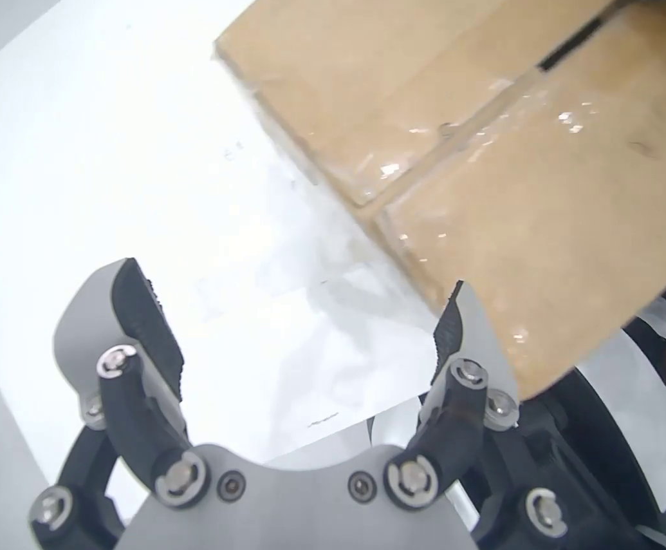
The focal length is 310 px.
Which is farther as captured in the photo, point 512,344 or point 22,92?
point 22,92

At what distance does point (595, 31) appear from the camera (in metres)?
0.146

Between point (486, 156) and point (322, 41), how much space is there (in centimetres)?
9.7

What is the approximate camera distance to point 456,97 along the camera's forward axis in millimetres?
149

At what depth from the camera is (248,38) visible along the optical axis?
14.5 cm

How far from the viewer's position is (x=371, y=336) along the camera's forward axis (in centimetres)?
32.1

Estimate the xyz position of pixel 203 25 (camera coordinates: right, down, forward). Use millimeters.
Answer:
(-138, -269, 301)

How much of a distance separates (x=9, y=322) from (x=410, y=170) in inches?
18.88

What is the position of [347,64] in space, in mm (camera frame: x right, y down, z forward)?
(7, -103, 147)

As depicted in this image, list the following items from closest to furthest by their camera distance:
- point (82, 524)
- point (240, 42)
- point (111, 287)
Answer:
point (82, 524) < point (111, 287) < point (240, 42)

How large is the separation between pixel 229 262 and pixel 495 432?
11.18 inches

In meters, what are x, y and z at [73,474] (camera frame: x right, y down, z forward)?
(-0.061, 0.047, 0.063)

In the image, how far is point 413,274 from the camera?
0.152 m

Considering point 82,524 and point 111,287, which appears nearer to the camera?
point 82,524

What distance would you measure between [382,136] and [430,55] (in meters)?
0.045

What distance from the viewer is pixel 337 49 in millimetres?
146

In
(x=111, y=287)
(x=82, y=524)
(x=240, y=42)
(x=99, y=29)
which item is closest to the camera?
(x=82, y=524)

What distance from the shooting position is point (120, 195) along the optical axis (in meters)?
0.313

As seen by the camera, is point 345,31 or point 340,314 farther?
point 340,314

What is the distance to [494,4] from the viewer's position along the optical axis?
5.71 inches

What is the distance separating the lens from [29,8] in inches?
14.26

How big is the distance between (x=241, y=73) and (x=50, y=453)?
0.485m

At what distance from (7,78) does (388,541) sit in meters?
0.558
